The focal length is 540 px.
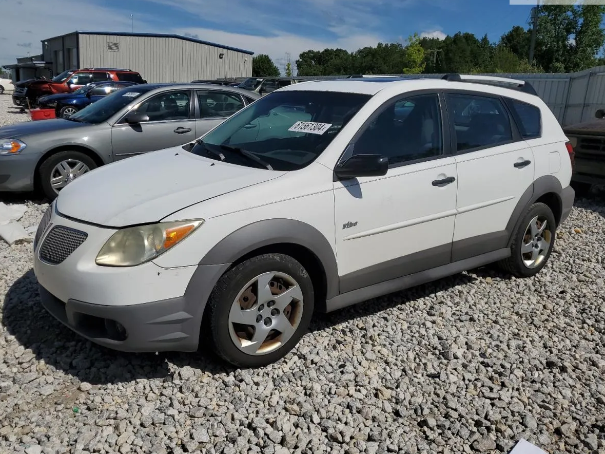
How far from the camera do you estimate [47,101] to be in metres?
17.7

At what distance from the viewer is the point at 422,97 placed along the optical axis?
13.5 ft

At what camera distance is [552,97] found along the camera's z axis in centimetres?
1565

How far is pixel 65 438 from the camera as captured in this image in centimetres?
278

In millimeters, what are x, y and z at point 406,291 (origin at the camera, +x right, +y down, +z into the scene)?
(910, 565, 4739)

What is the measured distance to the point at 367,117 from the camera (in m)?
3.75

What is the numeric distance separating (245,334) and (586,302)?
125 inches

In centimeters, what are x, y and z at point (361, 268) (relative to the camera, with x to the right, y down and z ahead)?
(41, 28, 372)

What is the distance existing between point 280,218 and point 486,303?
2272 mm

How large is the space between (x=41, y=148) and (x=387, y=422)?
5777 mm

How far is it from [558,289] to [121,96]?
246 inches

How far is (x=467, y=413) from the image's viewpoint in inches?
123

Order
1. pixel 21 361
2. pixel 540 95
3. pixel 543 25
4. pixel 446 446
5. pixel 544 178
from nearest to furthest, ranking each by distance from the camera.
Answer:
1. pixel 446 446
2. pixel 21 361
3. pixel 544 178
4. pixel 540 95
5. pixel 543 25

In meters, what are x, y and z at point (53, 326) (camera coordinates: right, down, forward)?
(-1.79, 0.72, 3.87)

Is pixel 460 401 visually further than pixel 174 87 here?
No

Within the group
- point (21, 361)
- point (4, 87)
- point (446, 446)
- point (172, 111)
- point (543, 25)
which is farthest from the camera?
point (543, 25)

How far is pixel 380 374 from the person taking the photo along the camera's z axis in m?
3.47

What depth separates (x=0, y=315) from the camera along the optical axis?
406cm

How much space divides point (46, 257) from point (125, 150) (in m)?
4.34

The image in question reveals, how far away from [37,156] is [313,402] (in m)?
5.37

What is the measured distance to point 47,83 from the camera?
23.8m

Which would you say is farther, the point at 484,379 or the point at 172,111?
the point at 172,111

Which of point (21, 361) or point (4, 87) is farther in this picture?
point (4, 87)
